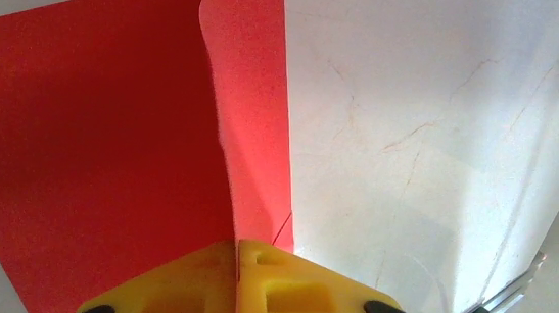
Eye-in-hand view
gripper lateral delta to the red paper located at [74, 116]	left: 4.0 cm
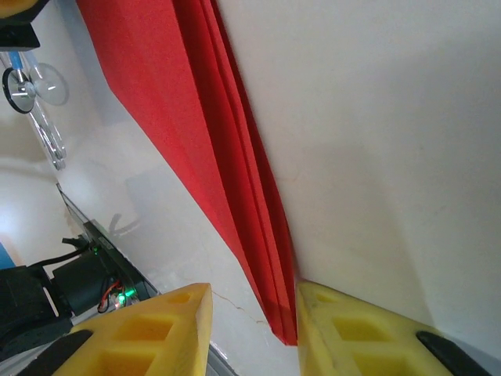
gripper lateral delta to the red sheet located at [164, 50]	left: 2.5 cm
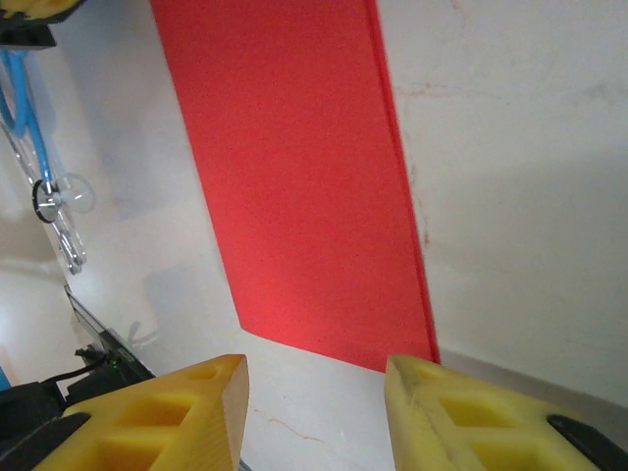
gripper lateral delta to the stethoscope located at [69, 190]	left: 24.0 cm
